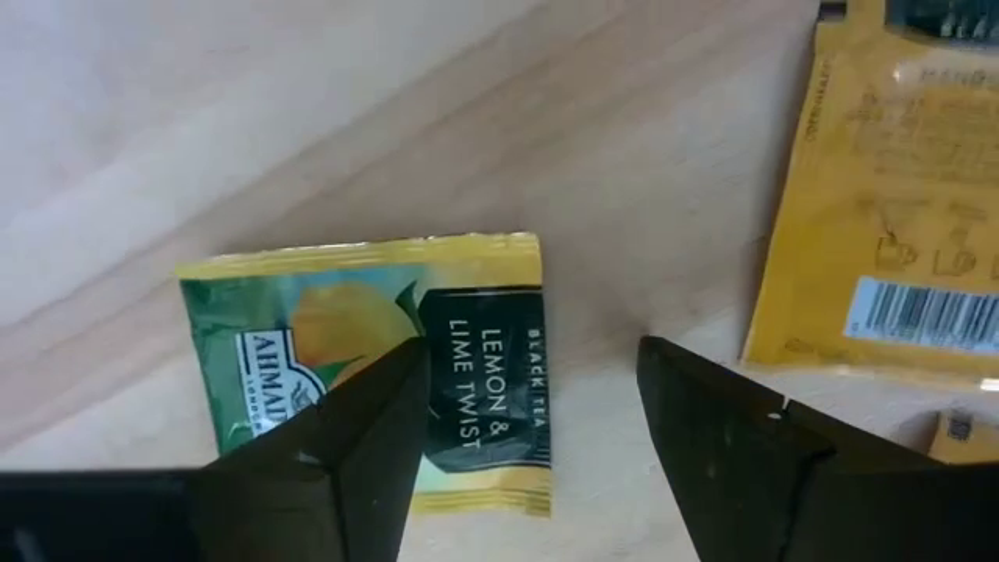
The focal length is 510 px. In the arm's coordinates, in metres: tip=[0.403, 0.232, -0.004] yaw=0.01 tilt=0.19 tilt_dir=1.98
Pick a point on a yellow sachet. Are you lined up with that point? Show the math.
Yellow sachet: at (890, 203)
Going straight down, the gripper lands at: (546, 365)
Offset right in the image ≈ 0.063 m
Offset up in the image ≈ 0.035 m
Image right, in the arm's axes = (cos(yaw), sin(yaw)) = (cos(0.01), sin(0.01)) = (1.000, 0.010)
Image up, in the arm's axes = (-sin(yaw), cos(yaw)) = (-0.010, 1.000)
Move = offset right · image right + offset up · image up = 0.063 · (1.000, 0.010) + 0.035 · (-0.010, 1.000) = (0.063, 0.036) m
Goal = tip + move = (0.403, 0.232) + (0.063, 0.036) = (0.466, 0.268) m
Distance to move = √(0.063² + 0.036²) = 0.073 m
Lined up (within 0.02 m)? 0.073 ≥ 0.02, so no
